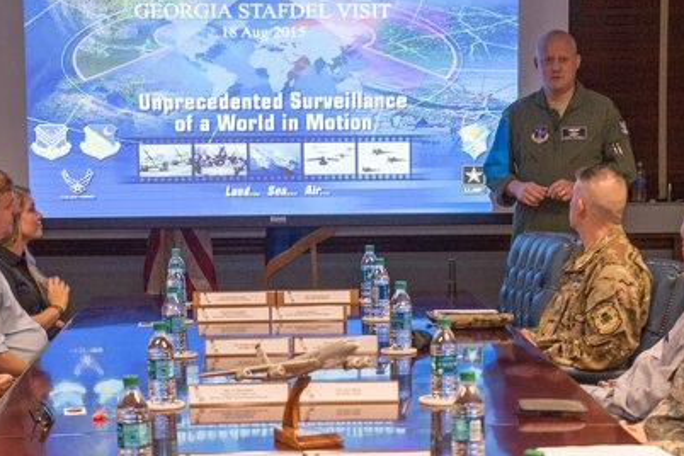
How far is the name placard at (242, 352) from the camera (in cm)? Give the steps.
Edges: (202, 353), (292, 350)
Real span ≈ 25.8 cm
Span in pixels = √((292 - 202)² + (353 - 350)²) = 90 px
Focal length ≈ 1520 px
Distance from the camera = focal length · real span / span in pixels = 1520 · 25.8 / 90 = 435.7 cm
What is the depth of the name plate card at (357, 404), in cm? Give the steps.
Edges: (299, 402), (401, 399)
Real span ≈ 24.0 cm
Span in pixels = √((401 - 299)² + (402 - 399)²) = 102 px
Distance from the camera = focal length · real span / span in pixels = 1520 · 24.0 / 102 = 357.6 cm
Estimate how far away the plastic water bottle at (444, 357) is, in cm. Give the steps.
Edges: (443, 322), (445, 401)
Real span ≈ 20.0 cm
Span in pixels = √((445 - 443)² + (401 - 322)²) = 79 px
Distance from the camera = focal length · real span / span in pixels = 1520 · 20.0 / 79 = 384.8 cm
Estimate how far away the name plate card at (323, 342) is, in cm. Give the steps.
Edges: (293, 345), (379, 345)
Real span ≈ 23.4 cm
Span in pixels = 379 - 293 = 86 px
Distance from the camera = focal length · real span / span in pixels = 1520 · 23.4 / 86 = 413.6 cm
